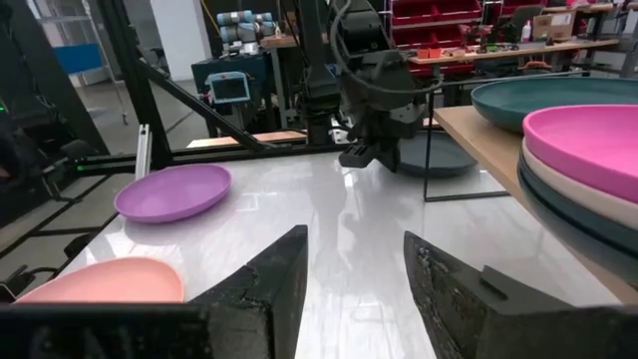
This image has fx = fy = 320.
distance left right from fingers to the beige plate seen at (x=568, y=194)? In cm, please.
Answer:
10.2 cm to the right
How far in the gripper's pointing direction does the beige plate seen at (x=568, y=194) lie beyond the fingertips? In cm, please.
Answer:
3.8 cm
